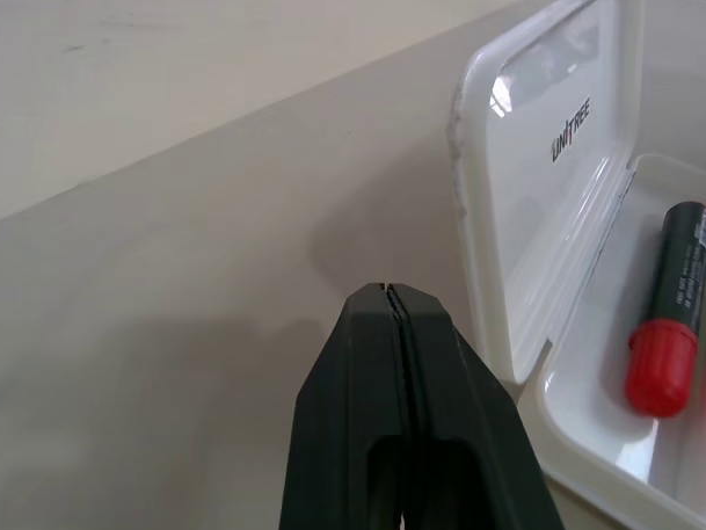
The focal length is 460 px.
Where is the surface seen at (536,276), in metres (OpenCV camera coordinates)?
(0.064, 0.004, 0.159)

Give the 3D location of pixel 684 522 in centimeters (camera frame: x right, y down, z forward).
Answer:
(8.7, 6.8, 11.7)

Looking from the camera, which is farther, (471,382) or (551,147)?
(551,147)

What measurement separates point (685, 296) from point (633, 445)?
61mm

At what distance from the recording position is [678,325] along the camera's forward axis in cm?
15.4

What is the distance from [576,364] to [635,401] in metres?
0.02

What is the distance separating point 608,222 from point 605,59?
70 millimetres

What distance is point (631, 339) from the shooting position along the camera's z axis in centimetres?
16.4

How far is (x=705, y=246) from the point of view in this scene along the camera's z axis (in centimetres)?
18.3

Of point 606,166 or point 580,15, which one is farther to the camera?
point 606,166

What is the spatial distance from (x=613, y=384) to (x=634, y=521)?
4.5 cm

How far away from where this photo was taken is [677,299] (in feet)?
0.53

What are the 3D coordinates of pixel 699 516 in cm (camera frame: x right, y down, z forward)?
(9.2, 6.7, 11.9)

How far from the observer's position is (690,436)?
0.477ft

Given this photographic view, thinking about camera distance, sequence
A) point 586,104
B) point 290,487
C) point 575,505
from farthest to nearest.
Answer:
point 586,104 > point 575,505 > point 290,487

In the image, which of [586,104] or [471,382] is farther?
[586,104]

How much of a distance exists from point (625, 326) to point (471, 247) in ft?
0.32

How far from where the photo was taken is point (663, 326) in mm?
155

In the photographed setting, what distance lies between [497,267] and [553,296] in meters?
0.06

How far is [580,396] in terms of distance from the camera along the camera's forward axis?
0.15m

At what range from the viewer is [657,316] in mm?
160

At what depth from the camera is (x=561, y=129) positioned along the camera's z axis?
162mm

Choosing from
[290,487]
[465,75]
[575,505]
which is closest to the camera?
[290,487]
